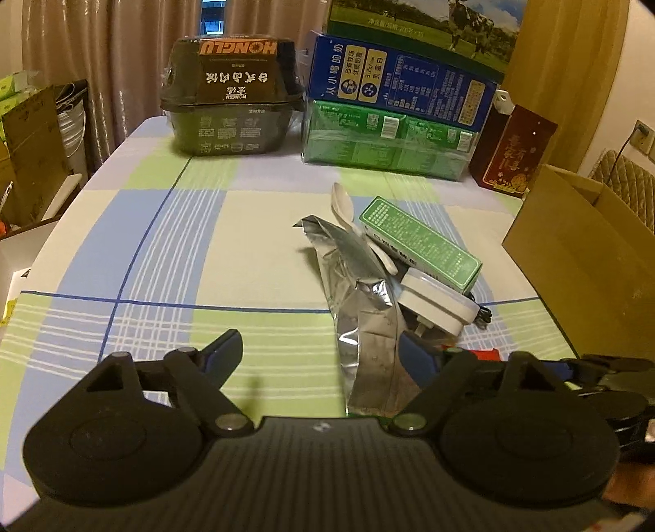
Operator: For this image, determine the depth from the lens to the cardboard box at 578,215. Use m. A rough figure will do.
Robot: 0.23 metres.
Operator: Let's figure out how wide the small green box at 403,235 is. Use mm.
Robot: 36 millimetres.
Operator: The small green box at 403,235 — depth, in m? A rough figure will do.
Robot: 0.25 metres.
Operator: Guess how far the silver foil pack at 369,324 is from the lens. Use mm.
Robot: 177 millimetres.
